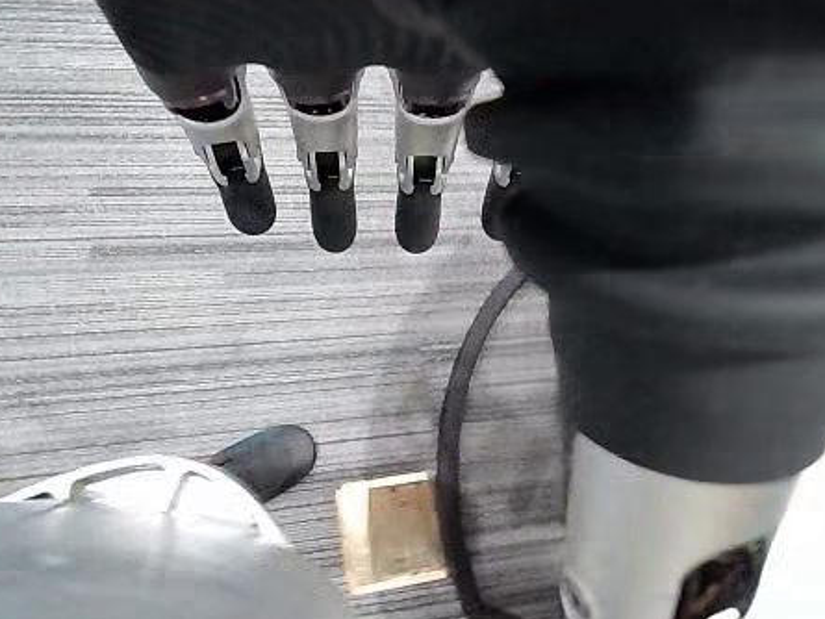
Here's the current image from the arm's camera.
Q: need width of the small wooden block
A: 9.9 cm
